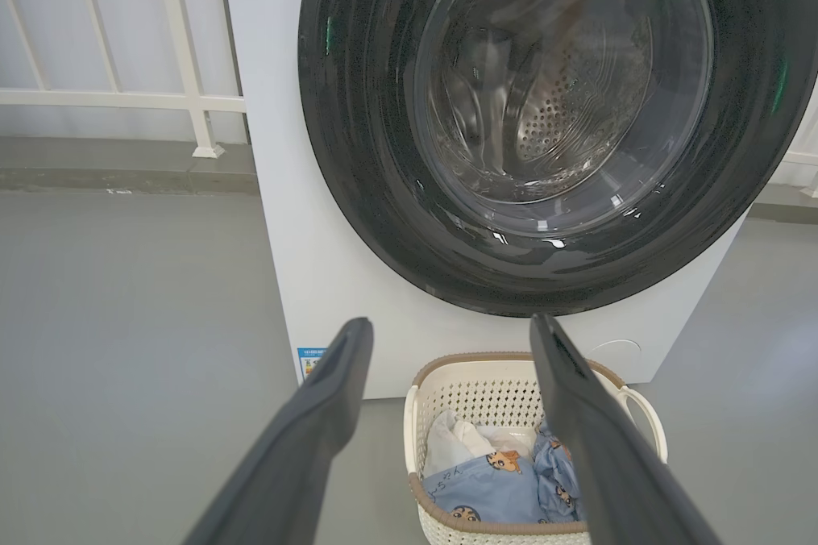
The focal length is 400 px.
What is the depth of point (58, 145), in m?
1.128
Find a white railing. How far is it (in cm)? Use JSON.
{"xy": [193, 101], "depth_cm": 104.8}
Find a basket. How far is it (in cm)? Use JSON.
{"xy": [483, 385], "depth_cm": 55.5}
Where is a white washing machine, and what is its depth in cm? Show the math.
Position in the image: (522, 129)
Opposite edges: (260, 187), (761, 187)
Size in pixels = 761 - 260 = 501 px
Actual size: about 51.5 cm
Distance = focal length * actual size / size in pixels = 400 * 51.5 / 501 = 41.1 cm
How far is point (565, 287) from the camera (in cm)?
46.7
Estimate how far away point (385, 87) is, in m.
0.349
